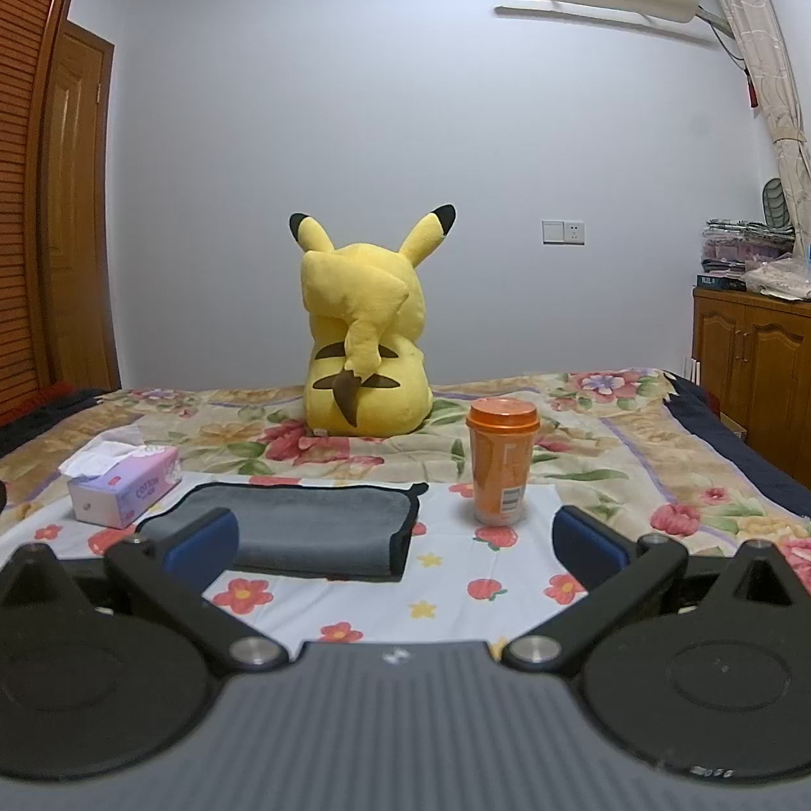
Which of the two, the yellow plush toy or the orange cup, is further from the camera? Use a full sentence. Answer: As for the yellow plush toy and the orange cup, the farther away is the yellow plush toy.
I'm about to grab the orange cup. How wide is it? Use a full sentence. Answer: The width of the orange cup is 2.5 in.
Length of the orange cup (longest side)? Use a full sentence. Answer: The overall length of the orange cup works out to 5.7 in.
Give the 3D distance separating the yellow plush toy located at 361,291 and the orange cup located at 504,425. Use a full sentence. Answer: Between the yellow plush toy located at 361,291 and the orange cup located at 504,425, the distance is 16.1 in.
i need the depth for the tissue box located at 111,500
Use a full sentence. Answer: The depth of the tissue box located at 111,500 is 19.4 in.
